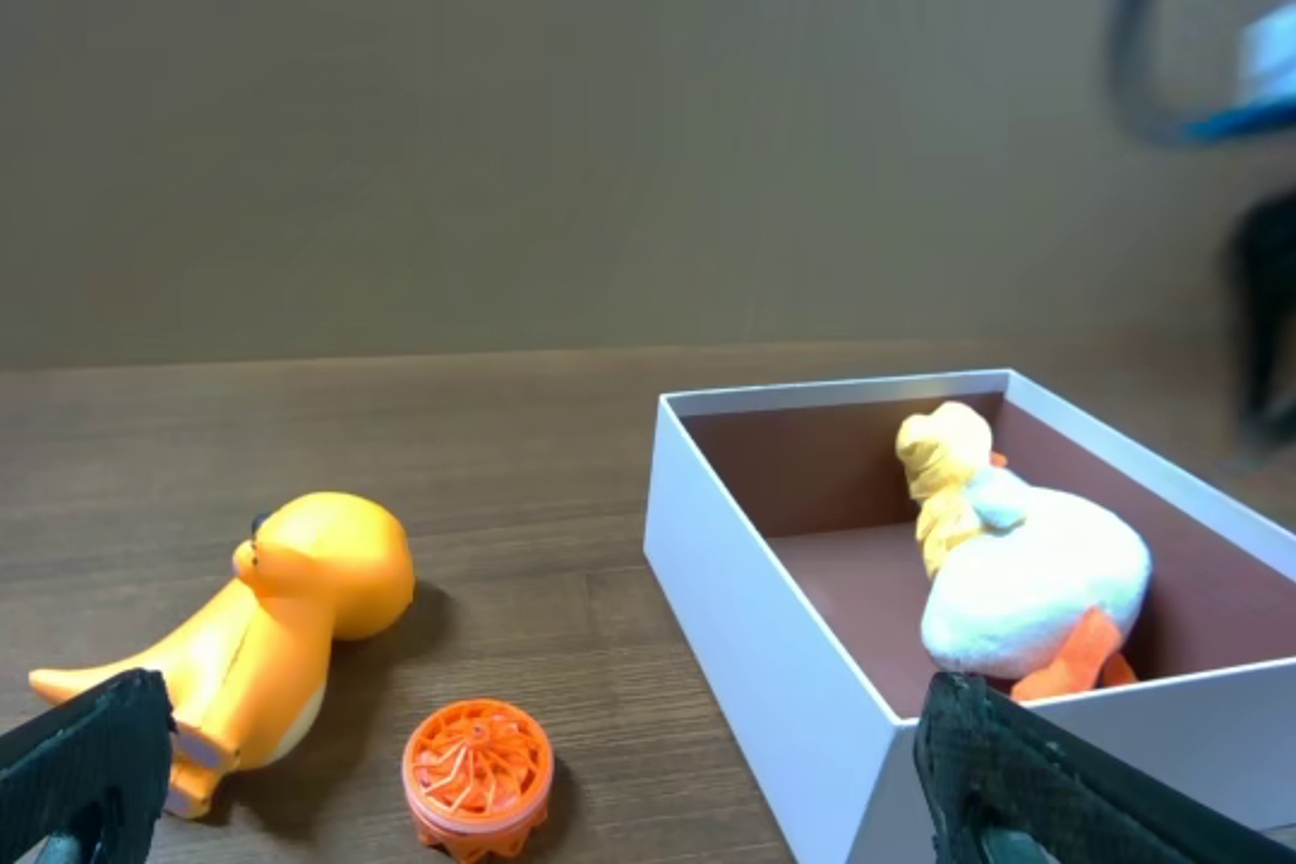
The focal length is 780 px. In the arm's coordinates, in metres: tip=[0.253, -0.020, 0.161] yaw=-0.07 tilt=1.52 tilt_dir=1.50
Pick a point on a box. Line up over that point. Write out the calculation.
Box: at (1232, 639)
Where the gripper would land: below the picture
Gap right in the picture ≈ 0.263 m
Gap up in the picture ≈ 0.151 m
Picture right, in the arm's axes = (cos(yaw), sin(yaw)) = (cos(-0.07), sin(-0.07)) = (0.998, -0.070)
Picture up, in the arm's axes = (-sin(yaw), cos(yaw)) = (0.070, 0.998)
Move = gap right × picture right + gap up × picture up = 0.263 × (0.998, -0.070) + 0.151 × (0.070, 0.998) = (0.273, 0.132) m
Goal = tip + move = (0.253, -0.020) + (0.273, 0.132) = (0.526, 0.112) m
Length of the move = √(0.273² + 0.132²) = 0.303 m
Already lined up (within 0.02 m)? 0.303 ≥ 0.02, so no
